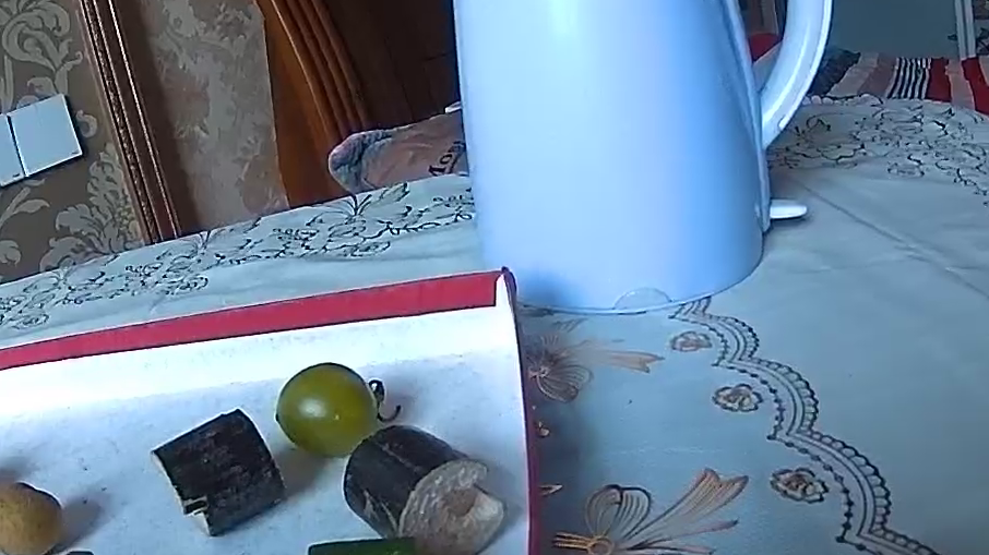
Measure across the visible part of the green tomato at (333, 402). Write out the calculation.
True span ≈ 3.3 cm
Opposite edges: (293, 442), (360, 376)
Span in the image = √((360 - 293)² + (442 - 376)²) = 94 px
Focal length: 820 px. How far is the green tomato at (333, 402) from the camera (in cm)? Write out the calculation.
Distance = focal length · true span / span in the image = 820 · 3.3 / 94 = 28.8 cm
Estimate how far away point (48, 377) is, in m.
0.387
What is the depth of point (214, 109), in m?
1.237
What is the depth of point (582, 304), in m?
0.372
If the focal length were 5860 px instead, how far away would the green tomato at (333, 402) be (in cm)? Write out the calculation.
Distance = focal length · true span / span in the image = 5860 · 3.3 / 94 = 205.7 cm
